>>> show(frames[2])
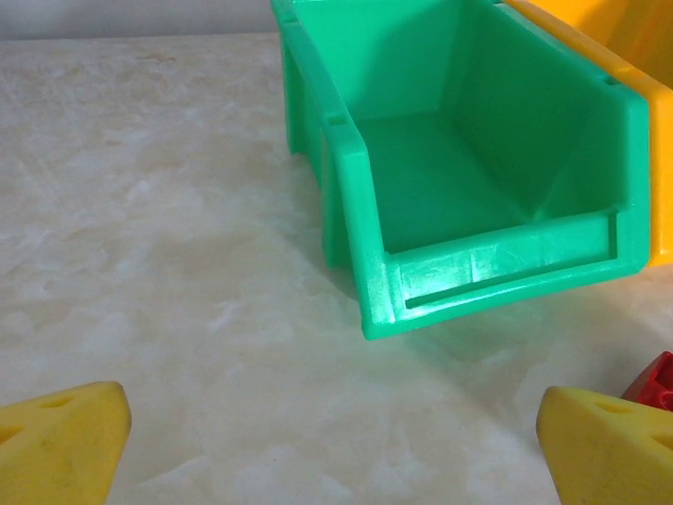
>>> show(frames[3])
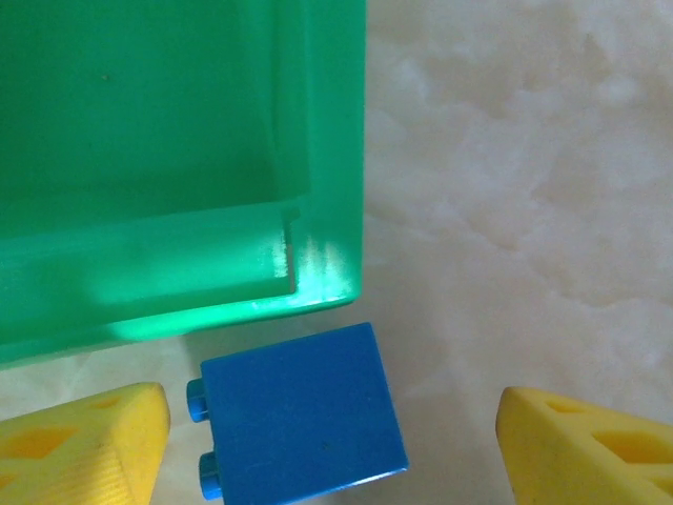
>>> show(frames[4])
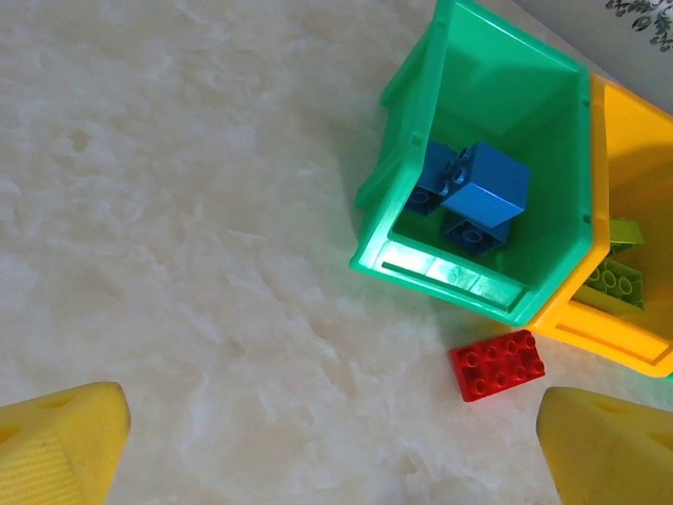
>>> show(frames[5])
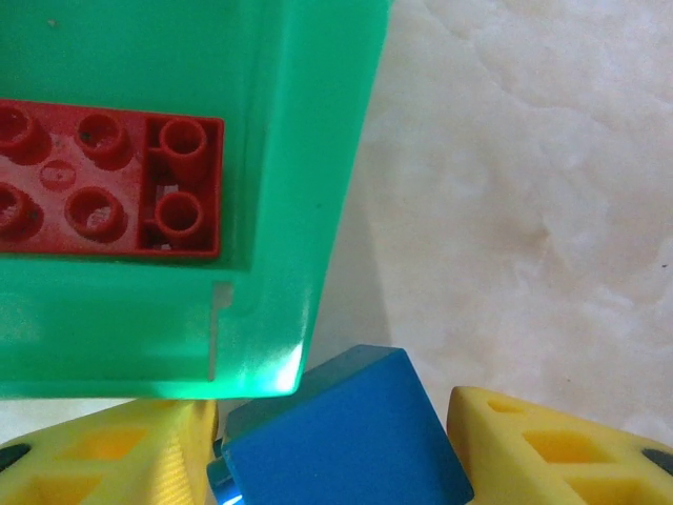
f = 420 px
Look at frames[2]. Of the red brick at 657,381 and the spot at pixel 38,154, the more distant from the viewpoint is the spot at pixel 38,154.
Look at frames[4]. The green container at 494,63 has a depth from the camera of 0.281 metres.
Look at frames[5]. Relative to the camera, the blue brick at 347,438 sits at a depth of 0.075 metres.
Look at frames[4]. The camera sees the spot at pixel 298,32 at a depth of 0.311 metres.
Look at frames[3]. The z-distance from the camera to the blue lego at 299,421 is 0.085 metres.
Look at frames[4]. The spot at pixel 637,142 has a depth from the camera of 0.315 metres.
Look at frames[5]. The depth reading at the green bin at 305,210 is 0.050 metres.
